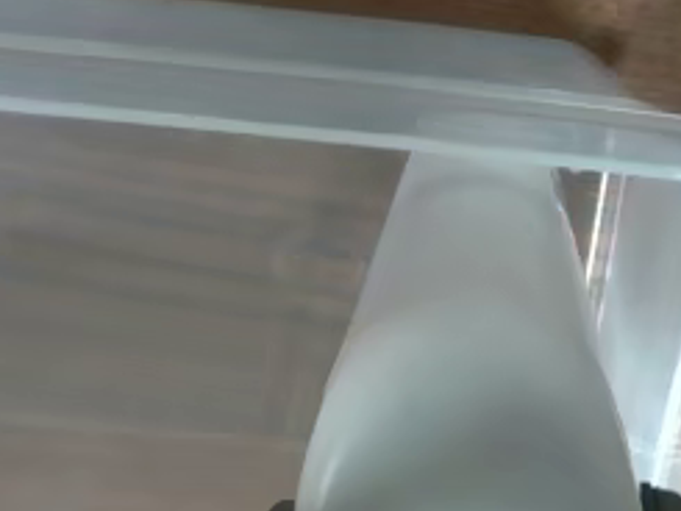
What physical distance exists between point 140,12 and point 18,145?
46mm

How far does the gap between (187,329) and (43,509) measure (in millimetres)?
75

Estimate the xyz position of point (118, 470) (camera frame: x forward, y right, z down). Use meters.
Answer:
(0.255, -0.060, 0.058)

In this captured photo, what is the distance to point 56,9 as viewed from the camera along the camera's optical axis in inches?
7.84

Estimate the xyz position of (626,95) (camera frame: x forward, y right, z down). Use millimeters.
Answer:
(192, 63, -35)

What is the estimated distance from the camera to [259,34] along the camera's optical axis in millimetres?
193

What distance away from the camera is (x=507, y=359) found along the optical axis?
0.318 ft

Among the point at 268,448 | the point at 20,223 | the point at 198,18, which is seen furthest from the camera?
the point at 268,448

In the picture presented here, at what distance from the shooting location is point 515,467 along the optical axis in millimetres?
84

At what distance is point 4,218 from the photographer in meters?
0.225

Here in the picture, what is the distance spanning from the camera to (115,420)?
0.812 ft

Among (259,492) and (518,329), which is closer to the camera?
(518,329)

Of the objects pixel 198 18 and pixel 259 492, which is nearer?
pixel 198 18

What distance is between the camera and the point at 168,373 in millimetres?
239

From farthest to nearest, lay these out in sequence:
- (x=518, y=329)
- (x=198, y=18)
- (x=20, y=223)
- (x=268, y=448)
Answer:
(x=268, y=448) → (x=20, y=223) → (x=198, y=18) → (x=518, y=329)

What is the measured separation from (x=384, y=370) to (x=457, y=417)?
0.039 feet

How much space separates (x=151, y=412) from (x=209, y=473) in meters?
0.024

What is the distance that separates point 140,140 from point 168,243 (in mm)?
26

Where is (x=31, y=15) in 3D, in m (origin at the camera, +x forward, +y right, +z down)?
(0.198, -0.065, -0.052)

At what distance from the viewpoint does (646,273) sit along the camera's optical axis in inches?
7.95

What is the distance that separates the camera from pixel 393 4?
19.2 cm

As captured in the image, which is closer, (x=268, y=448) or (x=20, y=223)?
(x=20, y=223)

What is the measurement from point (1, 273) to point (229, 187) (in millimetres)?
63
